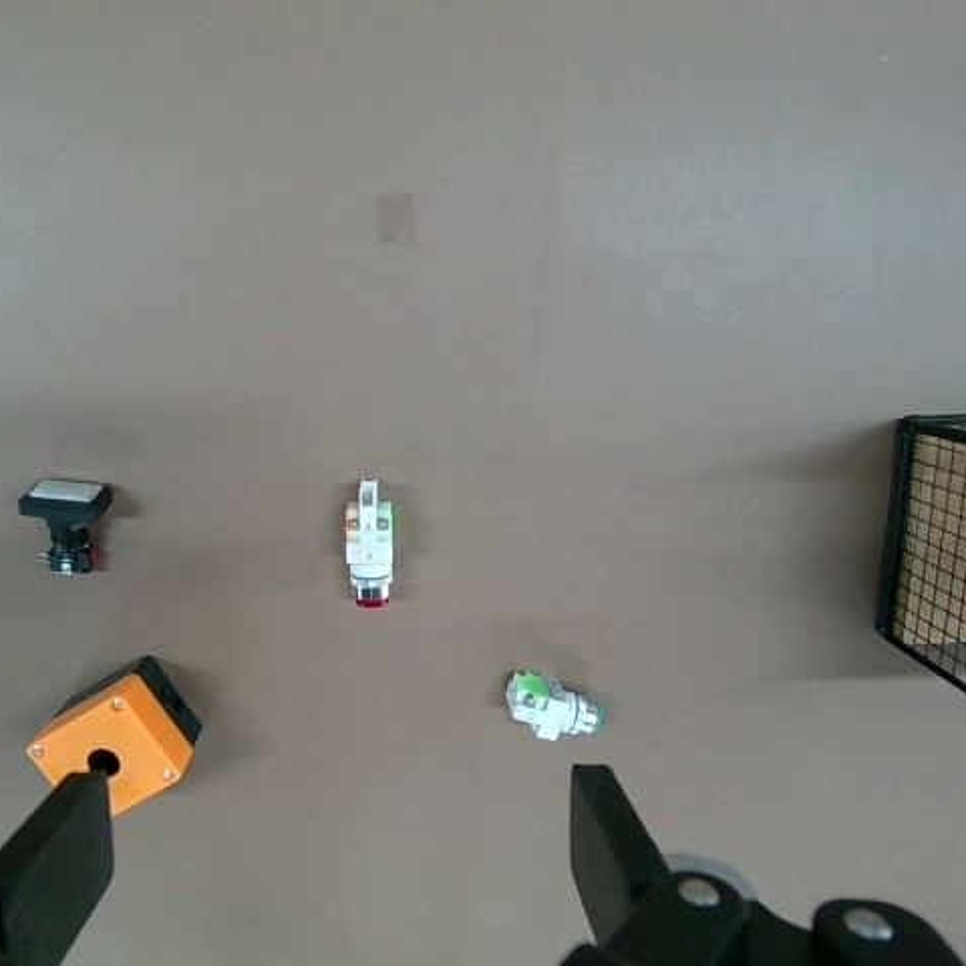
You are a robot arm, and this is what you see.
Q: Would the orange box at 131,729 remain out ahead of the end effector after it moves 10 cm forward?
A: yes
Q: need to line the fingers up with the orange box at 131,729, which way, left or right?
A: left
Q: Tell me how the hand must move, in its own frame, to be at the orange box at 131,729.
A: 16.0 cm left / 12.1 cm down / 32.9 cm forward
